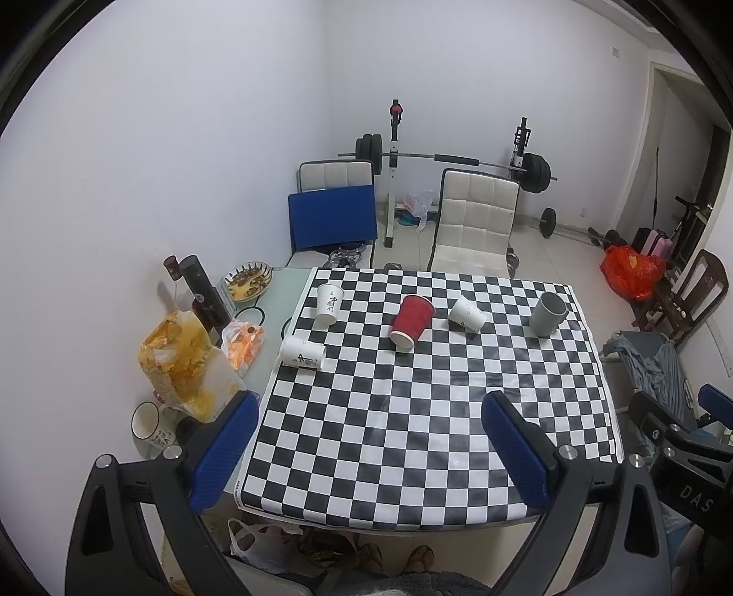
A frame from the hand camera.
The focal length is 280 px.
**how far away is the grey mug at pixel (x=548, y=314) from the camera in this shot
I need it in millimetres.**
approx. 620 millimetres

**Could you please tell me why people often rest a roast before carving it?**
Resting a roast helps the meat keep more of its juices when it is carved.

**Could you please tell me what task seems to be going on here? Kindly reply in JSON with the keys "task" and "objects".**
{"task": "handling or arranging cups on a table", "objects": ["cups", "table"]}

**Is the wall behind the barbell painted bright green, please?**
No, the wall behind the barbell is white.

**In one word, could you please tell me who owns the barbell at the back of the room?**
Unknown.

